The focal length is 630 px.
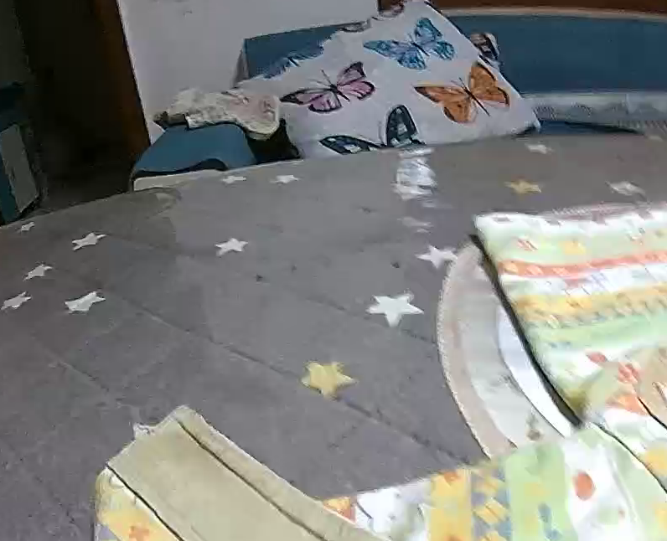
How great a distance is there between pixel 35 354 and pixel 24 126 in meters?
3.287

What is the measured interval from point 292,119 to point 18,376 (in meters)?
1.271

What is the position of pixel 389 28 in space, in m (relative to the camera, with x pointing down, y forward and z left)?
(-0.663, 1.602, -0.147)

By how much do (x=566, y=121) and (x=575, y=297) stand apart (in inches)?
65.49

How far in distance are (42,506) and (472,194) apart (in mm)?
338

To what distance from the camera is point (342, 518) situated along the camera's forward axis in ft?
0.553

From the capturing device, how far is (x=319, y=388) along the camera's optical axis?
0.829 feet

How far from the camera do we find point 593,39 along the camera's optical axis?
1.739 m

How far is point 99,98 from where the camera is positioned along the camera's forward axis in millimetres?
3253

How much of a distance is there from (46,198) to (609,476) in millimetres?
3499

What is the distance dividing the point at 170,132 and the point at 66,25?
7.931 ft

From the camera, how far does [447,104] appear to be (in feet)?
4.897

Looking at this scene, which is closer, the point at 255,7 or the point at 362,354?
the point at 362,354

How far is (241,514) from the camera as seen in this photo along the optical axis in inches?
6.89

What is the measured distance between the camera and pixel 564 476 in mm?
182

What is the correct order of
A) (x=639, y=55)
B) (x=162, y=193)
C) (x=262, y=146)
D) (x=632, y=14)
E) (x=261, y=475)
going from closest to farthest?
(x=261, y=475)
(x=162, y=193)
(x=262, y=146)
(x=639, y=55)
(x=632, y=14)

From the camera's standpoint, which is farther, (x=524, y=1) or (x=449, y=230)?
(x=524, y=1)

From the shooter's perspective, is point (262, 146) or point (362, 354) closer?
point (362, 354)

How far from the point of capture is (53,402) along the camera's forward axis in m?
0.272

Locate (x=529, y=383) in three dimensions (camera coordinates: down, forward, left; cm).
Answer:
(4.3, 23.9, -7.9)

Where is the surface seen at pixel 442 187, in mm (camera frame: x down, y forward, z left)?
(-63, 453, -79)

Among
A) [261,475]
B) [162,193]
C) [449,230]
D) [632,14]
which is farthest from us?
[632,14]

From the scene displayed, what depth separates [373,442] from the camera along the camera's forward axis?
0.218 m
